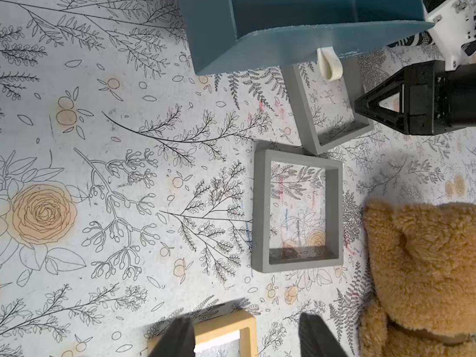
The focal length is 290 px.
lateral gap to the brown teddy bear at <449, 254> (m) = 0.215 right
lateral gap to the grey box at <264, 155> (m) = 0.022 right
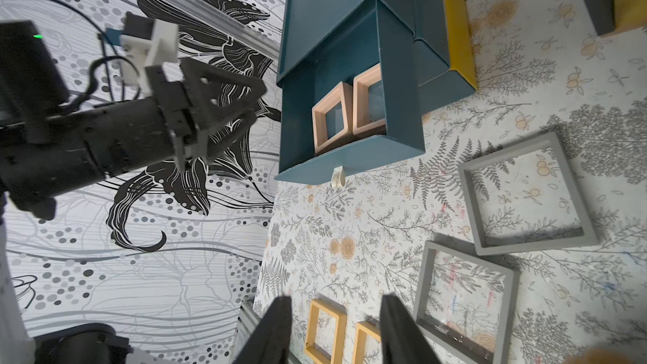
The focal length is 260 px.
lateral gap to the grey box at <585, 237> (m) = 0.231 right
